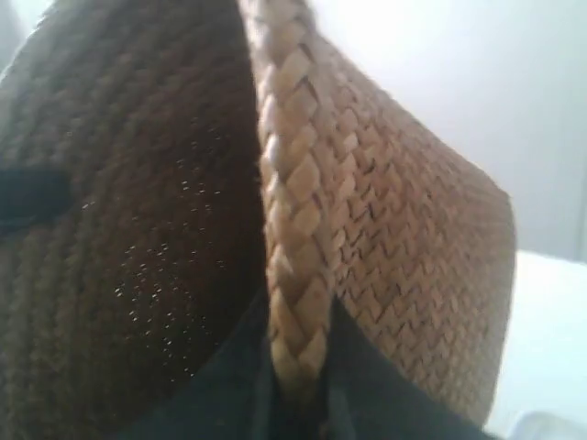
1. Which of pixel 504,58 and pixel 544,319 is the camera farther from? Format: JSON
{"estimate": "pixel 504,58"}
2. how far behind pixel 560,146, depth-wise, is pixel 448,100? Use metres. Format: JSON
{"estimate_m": 0.127}
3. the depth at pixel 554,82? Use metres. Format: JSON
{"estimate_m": 0.673}
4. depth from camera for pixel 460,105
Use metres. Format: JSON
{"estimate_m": 0.797}
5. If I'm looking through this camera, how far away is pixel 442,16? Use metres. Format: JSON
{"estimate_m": 0.779}
